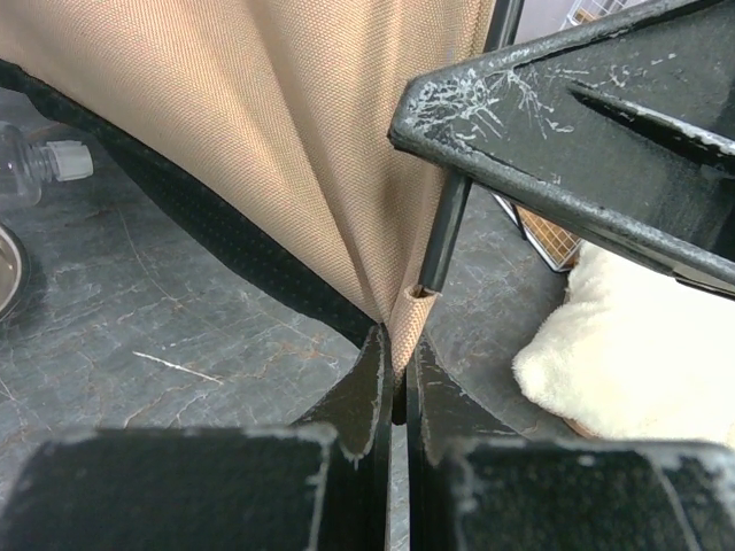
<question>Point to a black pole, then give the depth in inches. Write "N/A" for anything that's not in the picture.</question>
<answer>x=445, y=235, 4.8 in</answer>
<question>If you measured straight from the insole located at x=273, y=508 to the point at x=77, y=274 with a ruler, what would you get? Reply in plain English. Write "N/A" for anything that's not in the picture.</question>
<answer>N/A</answer>
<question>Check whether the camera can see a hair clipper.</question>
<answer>no</answer>
